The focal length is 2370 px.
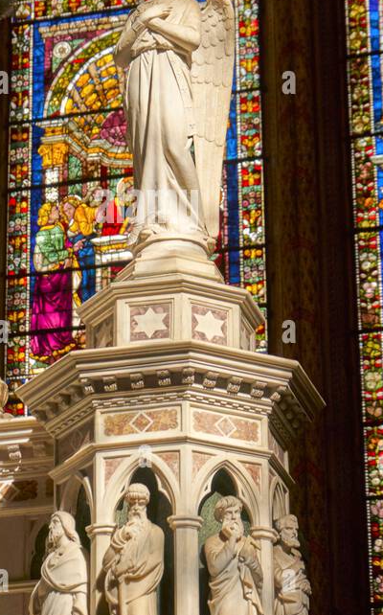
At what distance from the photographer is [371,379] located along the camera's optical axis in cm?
1372

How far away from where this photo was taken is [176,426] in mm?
8239

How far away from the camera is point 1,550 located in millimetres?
8753

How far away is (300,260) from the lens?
13.8 meters

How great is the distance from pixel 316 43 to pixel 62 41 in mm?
1811

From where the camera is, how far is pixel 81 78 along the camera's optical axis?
15256mm

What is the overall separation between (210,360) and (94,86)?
23.5 feet

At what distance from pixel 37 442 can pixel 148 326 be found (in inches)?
27.4

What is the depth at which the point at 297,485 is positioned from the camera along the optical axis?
1312 centimetres

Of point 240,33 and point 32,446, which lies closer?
point 32,446

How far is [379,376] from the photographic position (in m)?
13.7

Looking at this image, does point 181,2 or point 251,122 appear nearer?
point 181,2

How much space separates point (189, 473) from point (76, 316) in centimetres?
634

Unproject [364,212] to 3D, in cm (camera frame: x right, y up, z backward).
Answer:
(104, 57, -1425)

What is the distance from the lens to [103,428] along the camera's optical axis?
830 centimetres

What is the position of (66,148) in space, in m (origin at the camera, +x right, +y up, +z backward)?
(-0.80, 1.01, -15.06)

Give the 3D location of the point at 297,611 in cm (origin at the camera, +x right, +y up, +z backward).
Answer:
(38, -109, -854)

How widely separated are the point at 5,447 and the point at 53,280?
5.82 m

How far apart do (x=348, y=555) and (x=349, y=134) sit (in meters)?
2.77

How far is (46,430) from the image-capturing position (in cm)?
875
